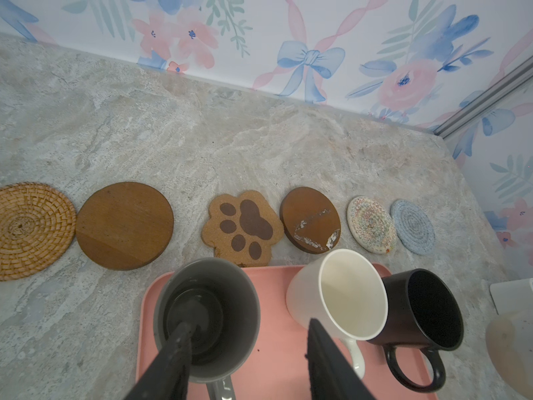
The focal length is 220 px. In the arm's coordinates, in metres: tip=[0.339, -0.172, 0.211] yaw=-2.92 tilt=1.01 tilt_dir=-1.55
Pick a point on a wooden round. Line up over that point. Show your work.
Wooden round: pixel (125, 215)
Where the gripper would land: (196, 336)
Offset right in the picture ≈ -0.101 m
Offset up in the picture ≈ 0.122 m
Picture right, in the arm's axes = (cos(yaw), sin(yaw)) = (cos(-2.92), sin(-2.92)) = (-0.976, -0.220)
Picture up, in the arm's axes = (-sin(yaw), cos(yaw)) = (0.220, -0.976)
Move = offset right × picture right + offset up × picture up = -0.101 × (-0.976, -0.220) + 0.122 × (0.220, -0.976) = (0.125, -0.097) m
Goal = tip + move = (0.339, -0.172) + (0.125, -0.097) = (0.464, -0.269) m
Distance to move = √(0.125² + (-0.097)²) = 0.158 m
Lined up before moving (within 0.02 m)? 0.158 ≥ 0.02, so no
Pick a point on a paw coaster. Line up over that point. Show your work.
Paw coaster: pixel (243, 227)
Where the gripper would land: (196, 336)
Offset right in the picture ≈ 0.052 m
Offset up in the picture ≈ 0.128 m
Picture right, in the arm's axes = (cos(yaw), sin(yaw)) = (cos(-2.92), sin(-2.92)) = (-0.976, -0.220)
Picture up, in the arm's axes = (-sin(yaw), cos(yaw)) = (0.220, -0.976)
Move = offset right × picture right + offset up × picture up = 0.052 × (-0.976, -0.220) + 0.128 × (0.220, -0.976) = (-0.023, -0.136) m
Goal = tip + move = (0.339, -0.172) + (-0.023, -0.136) = (0.316, -0.308) m
Distance to move = √((-0.023)² + (-0.136)²) = 0.138 m
Lined up before moving (within 0.02 m)? 0.138 ≥ 0.02, so no
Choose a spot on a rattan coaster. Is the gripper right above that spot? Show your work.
Rattan coaster: pixel (12, 234)
Where the gripper would land: (196, 336)
Offset right in the picture ≈ -0.205 m
Offset up in the picture ≈ 0.090 m
Picture right, in the arm's axes = (cos(yaw), sin(yaw)) = (cos(-2.92), sin(-2.92)) = (-0.976, -0.220)
Picture up, in the arm's axes = (-sin(yaw), cos(yaw)) = (0.220, -0.976)
Move = offset right × picture right + offset up × picture up = -0.205 × (-0.976, -0.220) + 0.090 × (0.220, -0.976) = (0.220, -0.043) m
Goal = tip + move = (0.339, -0.172) + (0.220, -0.043) = (0.559, -0.215) m
Distance to move = √(0.220² + (-0.043)²) = 0.224 m
Lined up (within 0.02 m)? 0.224 ≥ 0.02, so no
